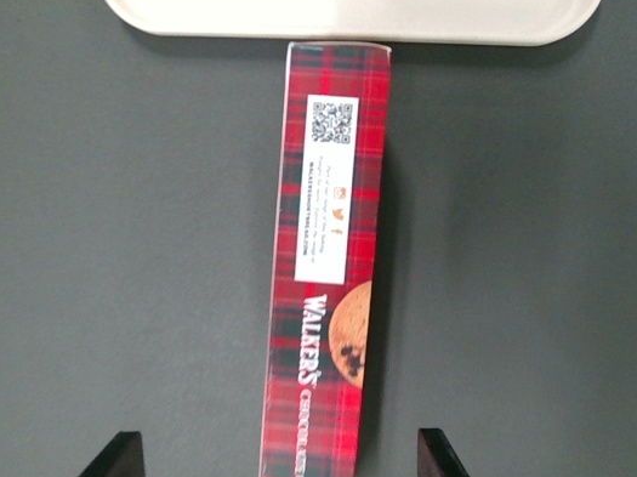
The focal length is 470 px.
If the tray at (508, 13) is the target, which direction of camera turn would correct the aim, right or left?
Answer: right
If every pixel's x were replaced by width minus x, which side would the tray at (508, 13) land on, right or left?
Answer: left
